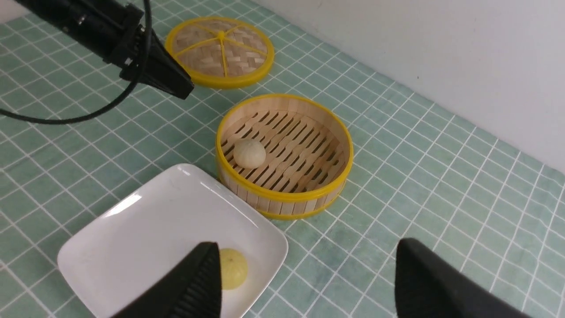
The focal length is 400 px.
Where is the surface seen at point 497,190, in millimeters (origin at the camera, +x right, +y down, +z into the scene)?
(371, 44, 722)

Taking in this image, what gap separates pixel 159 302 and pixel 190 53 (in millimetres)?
802

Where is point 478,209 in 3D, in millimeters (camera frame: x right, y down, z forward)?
(322, 73, 690)

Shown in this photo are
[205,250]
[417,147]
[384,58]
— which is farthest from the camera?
[384,58]

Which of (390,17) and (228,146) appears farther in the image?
(390,17)

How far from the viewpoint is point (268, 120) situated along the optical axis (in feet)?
2.37

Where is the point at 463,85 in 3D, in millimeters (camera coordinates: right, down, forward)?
(339, -160, 792)

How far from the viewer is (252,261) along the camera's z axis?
57.0 cm

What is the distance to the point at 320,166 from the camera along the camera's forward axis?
2.196ft

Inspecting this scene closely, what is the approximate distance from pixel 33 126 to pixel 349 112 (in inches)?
22.38

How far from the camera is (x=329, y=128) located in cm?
71.2

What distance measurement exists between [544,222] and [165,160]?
65.5 centimetres

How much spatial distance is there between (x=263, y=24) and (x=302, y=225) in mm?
546

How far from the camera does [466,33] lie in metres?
0.73

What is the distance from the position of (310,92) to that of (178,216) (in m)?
0.38

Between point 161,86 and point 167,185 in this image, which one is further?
point 167,185

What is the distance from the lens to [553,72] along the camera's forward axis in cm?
67.6

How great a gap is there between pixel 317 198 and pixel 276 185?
0.07 meters

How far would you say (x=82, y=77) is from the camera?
2.545ft

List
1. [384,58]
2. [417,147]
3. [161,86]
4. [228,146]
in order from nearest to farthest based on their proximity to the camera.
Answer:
[161,86] < [228,146] < [417,147] < [384,58]

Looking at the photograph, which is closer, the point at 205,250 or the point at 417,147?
the point at 205,250

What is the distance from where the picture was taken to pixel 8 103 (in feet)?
2.33

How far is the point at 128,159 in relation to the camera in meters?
0.67
